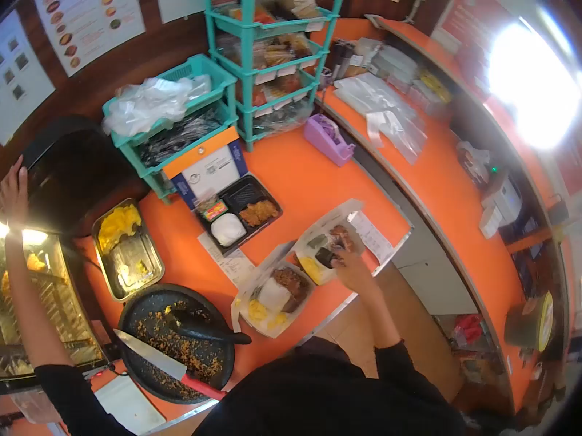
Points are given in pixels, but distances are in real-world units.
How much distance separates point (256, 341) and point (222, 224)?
1.131 feet

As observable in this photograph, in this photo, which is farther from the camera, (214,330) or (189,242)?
(189,242)

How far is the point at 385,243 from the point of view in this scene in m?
0.70

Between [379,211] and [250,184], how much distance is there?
58.8 cm

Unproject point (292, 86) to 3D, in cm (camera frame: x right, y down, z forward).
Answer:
(1.4, -44.7, 66.4)

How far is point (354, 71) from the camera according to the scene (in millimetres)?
826

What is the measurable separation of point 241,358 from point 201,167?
1.796 feet

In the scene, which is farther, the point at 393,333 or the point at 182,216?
the point at 182,216

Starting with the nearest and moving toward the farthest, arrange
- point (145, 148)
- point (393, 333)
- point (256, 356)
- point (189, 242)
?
point (393, 333) < point (145, 148) < point (256, 356) < point (189, 242)

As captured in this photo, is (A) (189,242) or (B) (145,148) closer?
(B) (145,148)

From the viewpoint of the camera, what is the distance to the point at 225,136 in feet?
1.81

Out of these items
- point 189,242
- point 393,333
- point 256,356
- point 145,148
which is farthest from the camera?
point 189,242

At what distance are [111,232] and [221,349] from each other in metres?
0.51

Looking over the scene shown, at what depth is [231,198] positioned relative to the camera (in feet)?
2.19

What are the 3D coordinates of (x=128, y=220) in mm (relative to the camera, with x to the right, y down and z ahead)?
(-530, 5, 592)

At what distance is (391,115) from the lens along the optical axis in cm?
75.4

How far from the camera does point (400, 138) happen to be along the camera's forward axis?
0.76m

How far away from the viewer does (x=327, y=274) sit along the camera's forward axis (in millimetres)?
642

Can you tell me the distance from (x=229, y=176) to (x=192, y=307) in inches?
15.34

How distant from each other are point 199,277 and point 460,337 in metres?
1.80

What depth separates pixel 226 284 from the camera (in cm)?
57.5

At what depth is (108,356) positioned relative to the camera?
1.231 ft

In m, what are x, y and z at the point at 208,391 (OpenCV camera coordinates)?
(-0.203, 0.448, 0.418)
